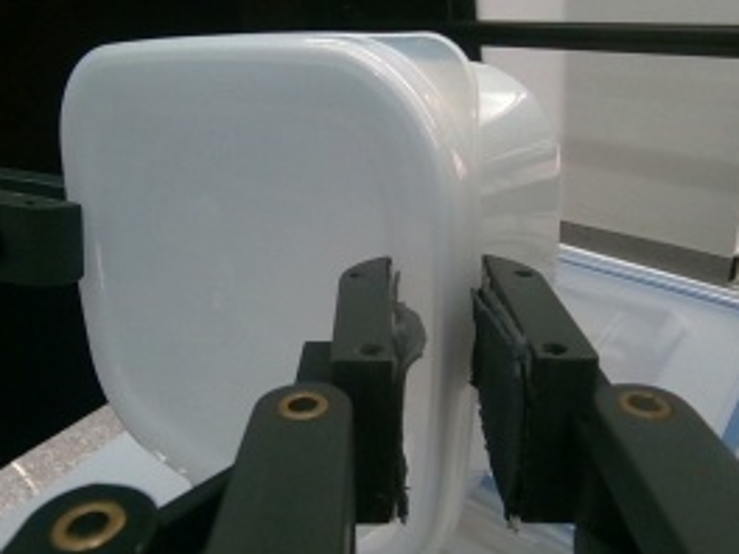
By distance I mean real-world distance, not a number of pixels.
[INFO] d(the point at (578, 163), the point at (177, 48)): 1.75 metres.
[INFO] depth excess of the point at (578, 163) over the box seen at (253, 261): 1.60 metres.
[INFO] the blue-rimmed lid seen at (659, 345) depth (from camera): 0.21 metres.
[INFO] est. distance the box seen at (253, 261) to the blue-rimmed lid seen at (659, 345): 0.15 metres.
[INFO] measured depth of the point at (247, 225): 0.15 metres.
[INFO] depth of the point at (575, 202): 1.82 metres.
[INFO] camera range to the point at (138, 465): 0.56 metres.
